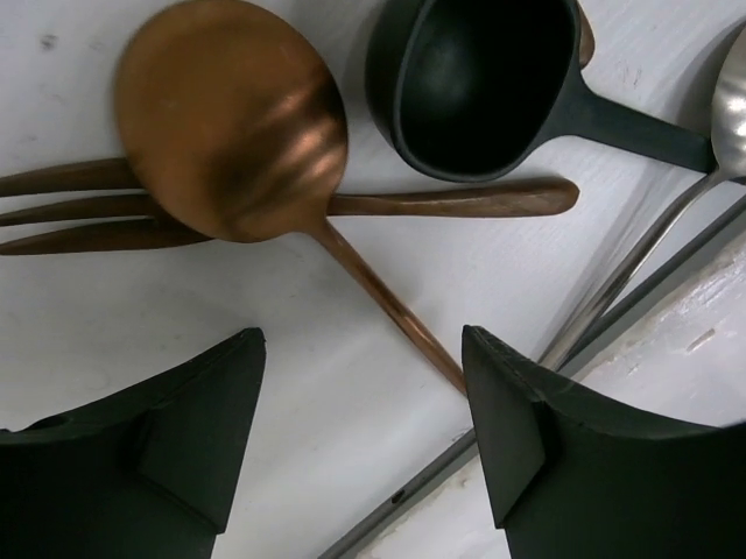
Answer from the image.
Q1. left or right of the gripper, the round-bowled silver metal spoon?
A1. Right

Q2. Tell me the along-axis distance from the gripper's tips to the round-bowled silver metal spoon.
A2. 6.3 cm

